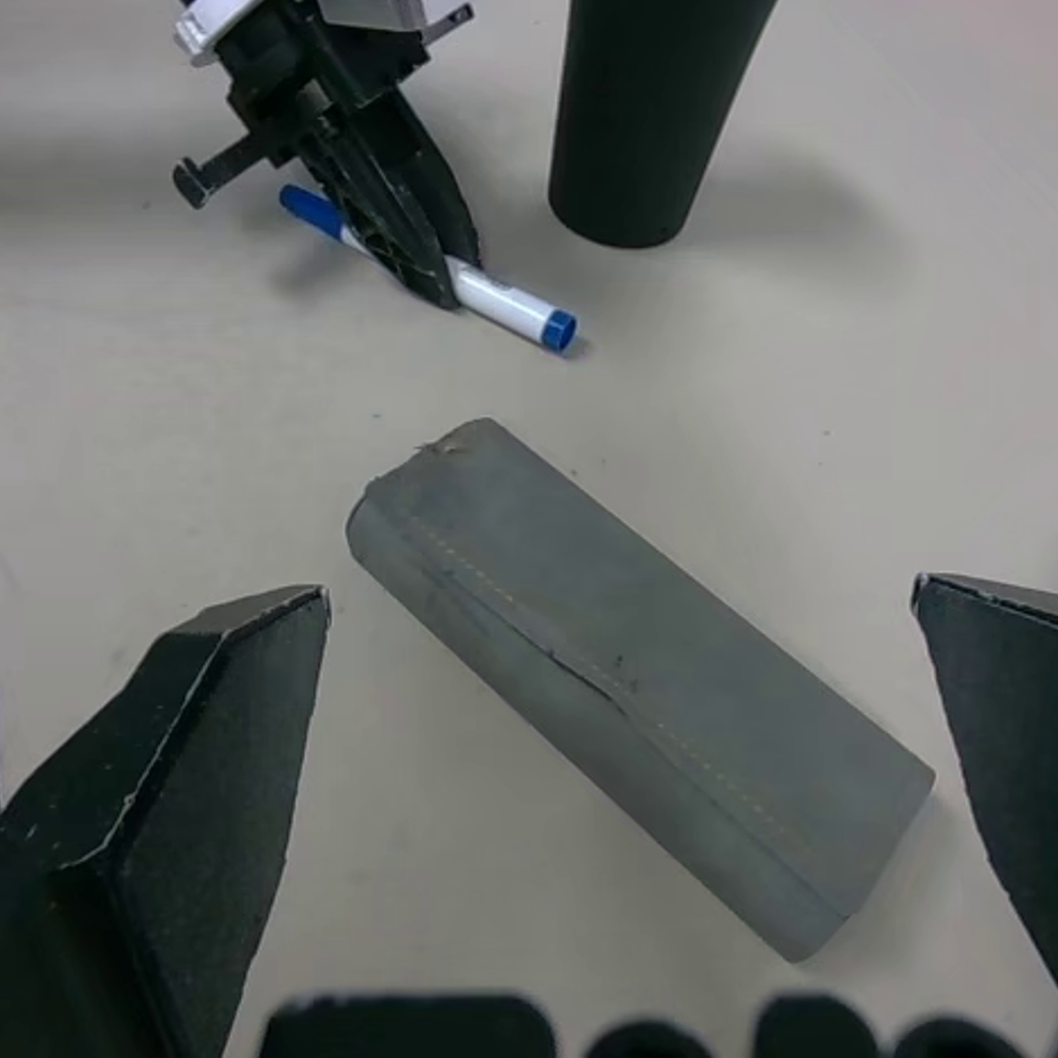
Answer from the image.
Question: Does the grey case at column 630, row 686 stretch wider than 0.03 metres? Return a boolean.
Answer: true

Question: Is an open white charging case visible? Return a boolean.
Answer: false

